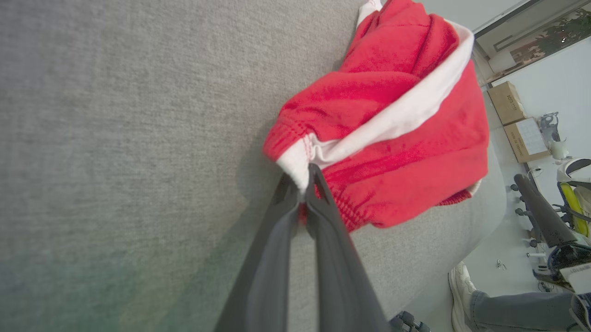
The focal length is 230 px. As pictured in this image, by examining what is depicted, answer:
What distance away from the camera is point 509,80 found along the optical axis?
2.620 meters

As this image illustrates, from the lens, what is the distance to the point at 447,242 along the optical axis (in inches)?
8.77

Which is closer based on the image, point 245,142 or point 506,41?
point 245,142

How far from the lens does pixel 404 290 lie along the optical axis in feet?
0.539

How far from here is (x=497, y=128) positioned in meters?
2.463

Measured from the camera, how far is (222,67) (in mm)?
107

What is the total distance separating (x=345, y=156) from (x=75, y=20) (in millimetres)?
123

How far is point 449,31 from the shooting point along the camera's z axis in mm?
150

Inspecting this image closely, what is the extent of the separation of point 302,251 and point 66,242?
0.090 meters

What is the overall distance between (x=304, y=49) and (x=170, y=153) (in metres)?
0.107

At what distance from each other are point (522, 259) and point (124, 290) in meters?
2.374

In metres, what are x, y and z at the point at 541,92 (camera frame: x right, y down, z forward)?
(2.785, -0.759, 2.401)

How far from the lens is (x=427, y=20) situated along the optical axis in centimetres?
15.7

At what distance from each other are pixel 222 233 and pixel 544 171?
378.7 centimetres

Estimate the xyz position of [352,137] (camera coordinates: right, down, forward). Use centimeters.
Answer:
(3.0, -1.1, 11.8)

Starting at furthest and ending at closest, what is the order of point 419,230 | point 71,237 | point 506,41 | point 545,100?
point 506,41
point 545,100
point 419,230
point 71,237

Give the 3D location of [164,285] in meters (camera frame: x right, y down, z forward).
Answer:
(-0.046, 0.044, 0.077)

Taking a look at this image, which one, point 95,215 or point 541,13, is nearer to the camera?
point 95,215

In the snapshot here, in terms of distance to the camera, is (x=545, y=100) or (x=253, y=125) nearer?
(x=253, y=125)

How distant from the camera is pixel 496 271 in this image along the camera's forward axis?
121.1cm

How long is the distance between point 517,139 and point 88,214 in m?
3.636

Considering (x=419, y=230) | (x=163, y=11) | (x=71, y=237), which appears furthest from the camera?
(x=419, y=230)

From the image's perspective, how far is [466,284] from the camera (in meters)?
0.788
